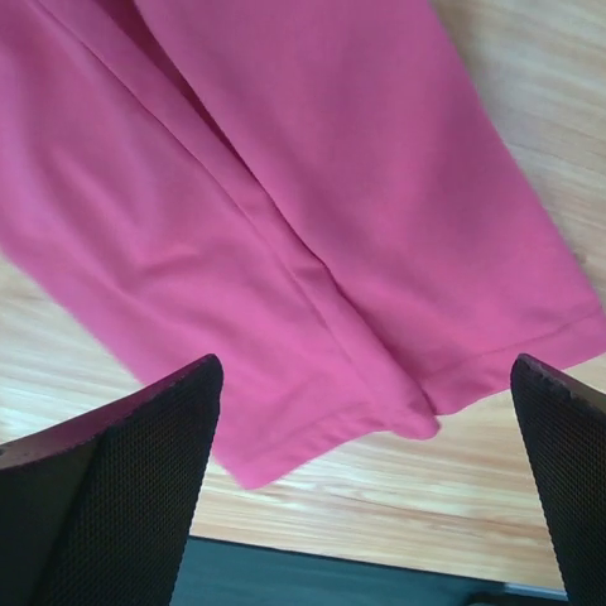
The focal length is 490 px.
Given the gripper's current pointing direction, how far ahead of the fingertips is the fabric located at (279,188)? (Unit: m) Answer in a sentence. The fabric is 0.077 m ahead.
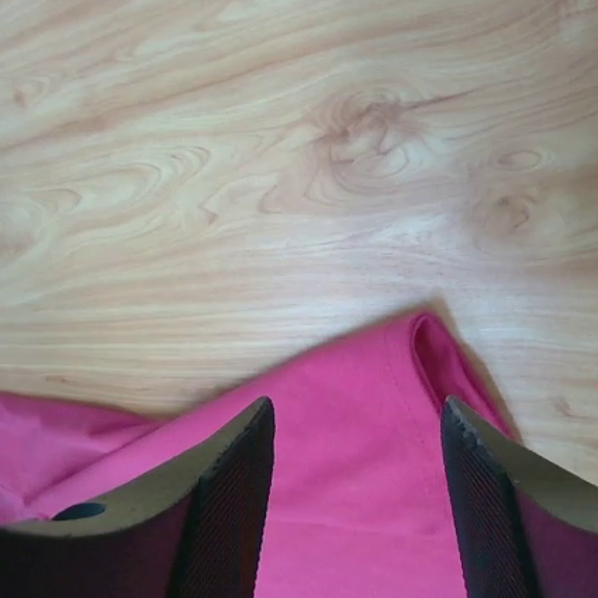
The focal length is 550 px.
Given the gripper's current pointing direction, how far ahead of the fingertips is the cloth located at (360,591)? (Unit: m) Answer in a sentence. The cloth is 0.009 m ahead.
